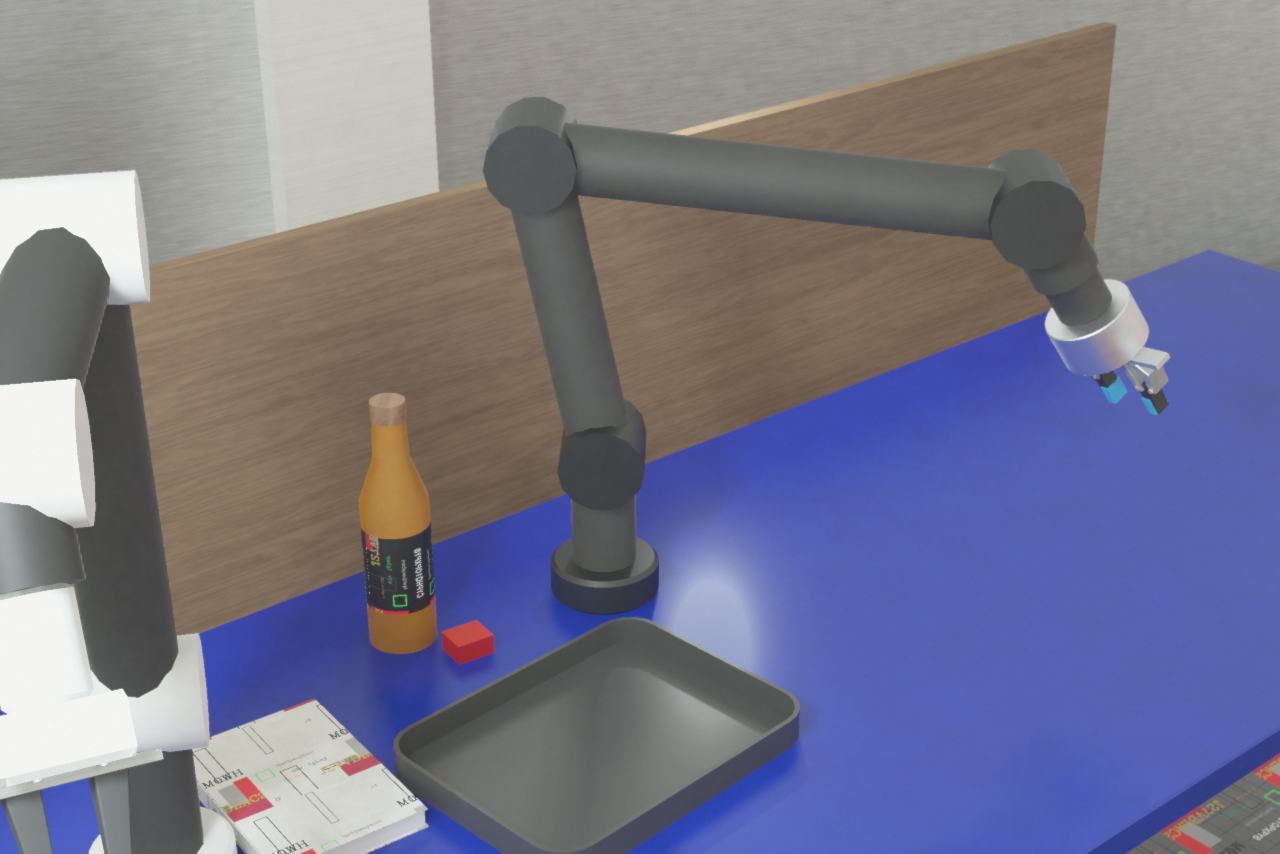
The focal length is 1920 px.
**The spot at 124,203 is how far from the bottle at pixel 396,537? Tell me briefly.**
About 0.57 m apart.

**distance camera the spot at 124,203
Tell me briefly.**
Roughly 1.12 m.

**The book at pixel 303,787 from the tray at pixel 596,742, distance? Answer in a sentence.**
My estimate is 0.24 m.

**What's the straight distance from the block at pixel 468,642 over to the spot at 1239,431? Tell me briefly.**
Somewhere around 0.91 m.

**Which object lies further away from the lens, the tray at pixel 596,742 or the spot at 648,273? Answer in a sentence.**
The spot at 648,273 is further.

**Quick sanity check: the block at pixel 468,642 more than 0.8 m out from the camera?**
Yes.

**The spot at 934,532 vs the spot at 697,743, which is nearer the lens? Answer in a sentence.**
The nearer one is the spot at 697,743.

